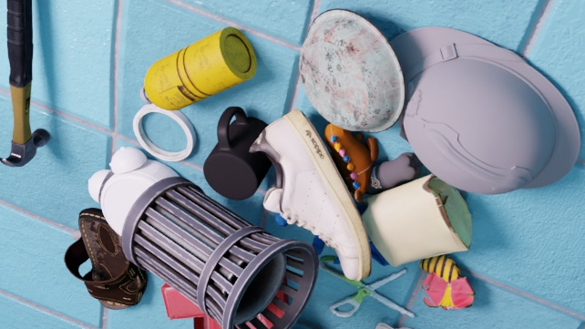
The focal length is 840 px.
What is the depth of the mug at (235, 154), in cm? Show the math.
Edges: (253, 116), (225, 197)
Physical size parallel to the image plane ≈ 11.5 cm
Apparent size = sqrt((253 - 225)^2 + (197 - 116)^2) = 86 px
Depth = focal length * physical size / apparent size = 840 * 11.5 / 86 = 112.3 cm
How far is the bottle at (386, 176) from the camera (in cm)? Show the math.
Edges: (349, 187), (420, 162)
Physical size parallel to the image plane ≈ 10.0 cm
Apparent size = sqrt((420 - 349)^2 + (187 - 162)^2) = 75 px
Depth = focal length * physical size / apparent size = 840 * 10.0 / 75 = 112.0 cm
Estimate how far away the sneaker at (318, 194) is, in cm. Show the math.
Edges: (274, 120), (360, 280)
Physical size parallel to the image plane ≈ 23.6 cm
Apparent size = sqrt((360 - 274)^2 + (280 - 120)^2) = 182 px
Depth = focal length * physical size / apparent size = 840 * 23.6 / 182 = 108.9 cm
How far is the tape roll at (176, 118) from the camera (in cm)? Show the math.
Edges: (133, 132), (194, 132)
Physical size parallel to the image plane ≈ 8.7 cm
Apparent size = 194 - 133 = 61 px
Depth = focal length * physical size / apparent size = 840 * 8.7 / 61 = 119.8 cm
